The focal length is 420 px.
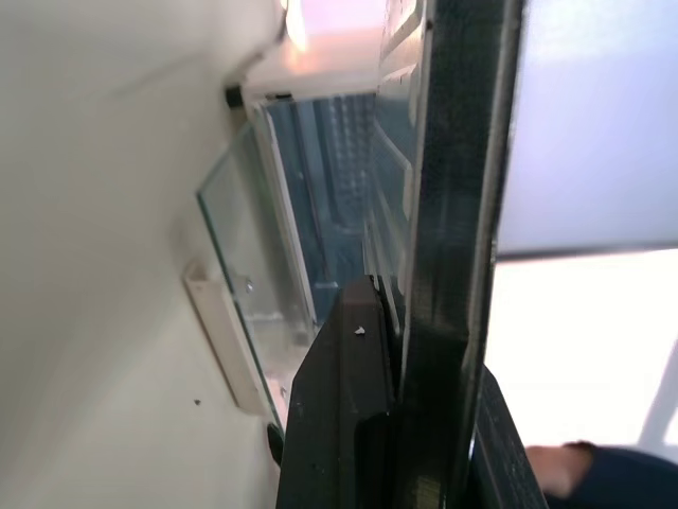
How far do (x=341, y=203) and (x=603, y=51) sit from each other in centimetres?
81.5

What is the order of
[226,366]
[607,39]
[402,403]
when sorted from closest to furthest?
[402,403] → [226,366] → [607,39]

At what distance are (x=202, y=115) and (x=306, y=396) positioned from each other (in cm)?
25.5

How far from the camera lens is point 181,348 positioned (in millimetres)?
231

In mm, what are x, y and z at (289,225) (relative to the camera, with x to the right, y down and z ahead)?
(-43, -27, 368)

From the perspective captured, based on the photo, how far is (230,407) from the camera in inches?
11.38

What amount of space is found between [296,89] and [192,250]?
139mm

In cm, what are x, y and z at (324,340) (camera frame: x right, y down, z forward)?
(-0.2, 1.5, 7.3)

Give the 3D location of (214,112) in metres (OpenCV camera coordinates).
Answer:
(-0.087, -0.101, 0.294)

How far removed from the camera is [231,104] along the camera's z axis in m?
0.32

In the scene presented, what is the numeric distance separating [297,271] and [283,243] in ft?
0.11

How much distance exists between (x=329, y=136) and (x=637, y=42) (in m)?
0.86

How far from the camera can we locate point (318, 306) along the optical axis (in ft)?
1.45

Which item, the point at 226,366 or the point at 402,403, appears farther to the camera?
the point at 226,366

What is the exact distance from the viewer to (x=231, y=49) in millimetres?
336

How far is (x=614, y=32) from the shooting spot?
897 mm

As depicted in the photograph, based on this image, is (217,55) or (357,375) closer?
(357,375)

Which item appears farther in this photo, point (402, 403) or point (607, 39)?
point (607, 39)

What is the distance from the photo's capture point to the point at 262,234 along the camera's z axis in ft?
1.24

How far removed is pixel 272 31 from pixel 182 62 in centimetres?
26.6

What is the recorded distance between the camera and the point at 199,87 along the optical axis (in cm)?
27.2

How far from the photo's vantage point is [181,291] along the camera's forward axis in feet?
0.77

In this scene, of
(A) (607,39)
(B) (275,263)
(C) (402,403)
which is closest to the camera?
(C) (402,403)
